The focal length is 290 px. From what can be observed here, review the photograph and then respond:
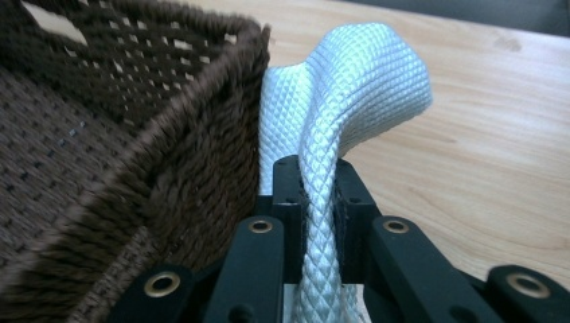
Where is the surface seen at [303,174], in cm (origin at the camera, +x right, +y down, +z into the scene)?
(0.6, 0.4, 9.2)

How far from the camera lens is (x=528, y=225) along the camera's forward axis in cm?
19.1

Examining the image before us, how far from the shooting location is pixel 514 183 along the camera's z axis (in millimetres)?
209

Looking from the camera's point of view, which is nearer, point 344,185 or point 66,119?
point 344,185

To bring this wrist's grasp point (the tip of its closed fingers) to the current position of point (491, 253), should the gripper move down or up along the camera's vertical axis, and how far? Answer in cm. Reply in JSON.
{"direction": "down", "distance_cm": 5.2}

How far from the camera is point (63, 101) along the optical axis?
268 millimetres

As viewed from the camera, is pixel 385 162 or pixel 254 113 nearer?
pixel 254 113

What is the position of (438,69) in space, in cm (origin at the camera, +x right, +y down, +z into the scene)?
(15.1, -9.0, 28.4)

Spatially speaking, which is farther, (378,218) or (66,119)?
(66,119)

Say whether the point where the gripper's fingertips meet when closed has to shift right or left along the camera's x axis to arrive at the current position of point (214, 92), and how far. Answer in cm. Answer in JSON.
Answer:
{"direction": "left", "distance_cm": 3.6}

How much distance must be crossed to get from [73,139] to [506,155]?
348mm

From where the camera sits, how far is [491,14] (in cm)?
134.7

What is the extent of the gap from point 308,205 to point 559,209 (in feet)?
0.692

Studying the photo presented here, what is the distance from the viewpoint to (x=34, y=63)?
0.272 m

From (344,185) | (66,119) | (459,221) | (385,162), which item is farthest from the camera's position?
(66,119)

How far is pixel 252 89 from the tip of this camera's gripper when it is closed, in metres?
0.042

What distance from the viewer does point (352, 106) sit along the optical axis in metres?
0.094

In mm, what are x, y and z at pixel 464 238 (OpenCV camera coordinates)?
(117, 51, 189)

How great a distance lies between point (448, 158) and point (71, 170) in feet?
0.960

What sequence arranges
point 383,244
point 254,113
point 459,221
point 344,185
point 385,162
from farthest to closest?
point 385,162, point 459,221, point 254,113, point 344,185, point 383,244

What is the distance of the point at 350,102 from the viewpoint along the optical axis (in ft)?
0.307

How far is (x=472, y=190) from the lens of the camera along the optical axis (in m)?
0.209

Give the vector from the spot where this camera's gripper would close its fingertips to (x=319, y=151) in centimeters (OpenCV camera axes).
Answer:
(0.2, -1.0, -2.1)

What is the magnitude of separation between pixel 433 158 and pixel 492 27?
0.202 metres

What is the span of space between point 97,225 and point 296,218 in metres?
0.061

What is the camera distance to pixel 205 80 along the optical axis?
0.110 metres

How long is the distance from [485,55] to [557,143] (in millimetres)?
112
